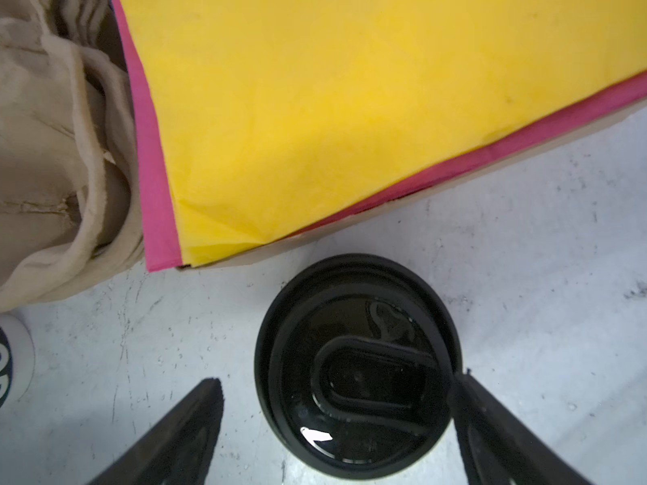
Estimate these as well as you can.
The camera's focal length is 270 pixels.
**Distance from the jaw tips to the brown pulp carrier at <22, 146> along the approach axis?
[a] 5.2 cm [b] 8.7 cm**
b

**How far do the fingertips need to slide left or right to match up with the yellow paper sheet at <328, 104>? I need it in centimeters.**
0.3 cm left

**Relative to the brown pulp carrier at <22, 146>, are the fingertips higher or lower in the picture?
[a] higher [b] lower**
b

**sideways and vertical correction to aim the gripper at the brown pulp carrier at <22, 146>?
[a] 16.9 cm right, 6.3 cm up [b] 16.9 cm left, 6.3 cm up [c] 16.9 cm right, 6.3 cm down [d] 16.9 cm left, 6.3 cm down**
b

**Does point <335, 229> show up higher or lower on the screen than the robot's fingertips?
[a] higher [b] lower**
a

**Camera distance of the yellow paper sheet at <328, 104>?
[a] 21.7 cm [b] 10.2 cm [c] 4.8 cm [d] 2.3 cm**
b

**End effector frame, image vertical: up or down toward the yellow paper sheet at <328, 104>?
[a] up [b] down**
a

